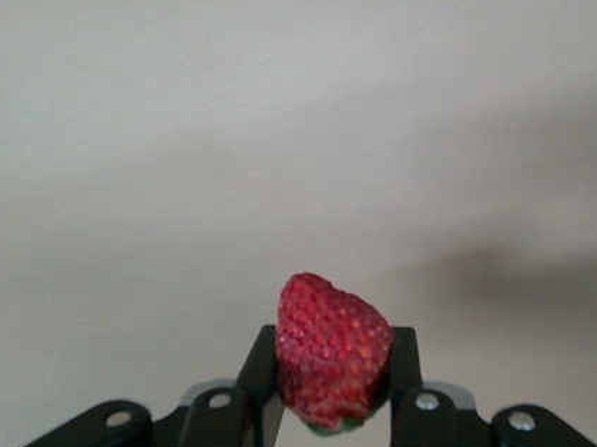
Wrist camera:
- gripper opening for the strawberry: 28 mm
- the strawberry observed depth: 131 mm
